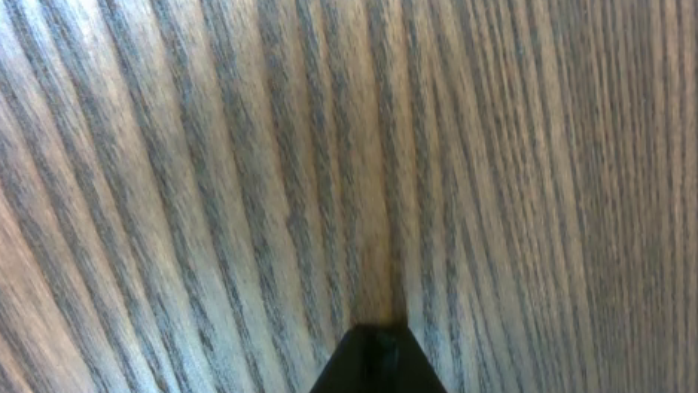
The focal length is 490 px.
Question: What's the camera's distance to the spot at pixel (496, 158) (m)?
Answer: 0.082

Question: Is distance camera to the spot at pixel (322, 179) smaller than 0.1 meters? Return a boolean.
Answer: true

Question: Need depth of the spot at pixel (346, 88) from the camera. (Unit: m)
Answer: 0.077

